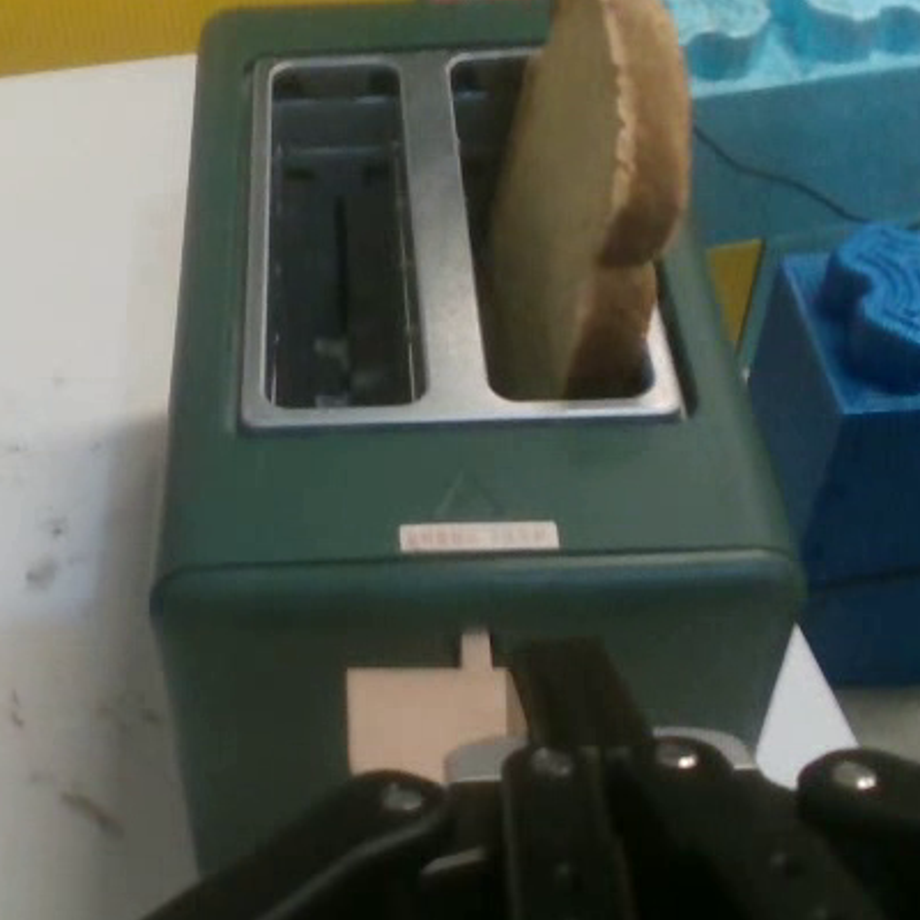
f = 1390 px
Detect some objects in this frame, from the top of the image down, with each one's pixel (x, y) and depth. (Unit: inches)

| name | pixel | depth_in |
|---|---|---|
| yellow toy block | [732, 267] | 46.3 |
| green toaster | [348, 481] | 10.9 |

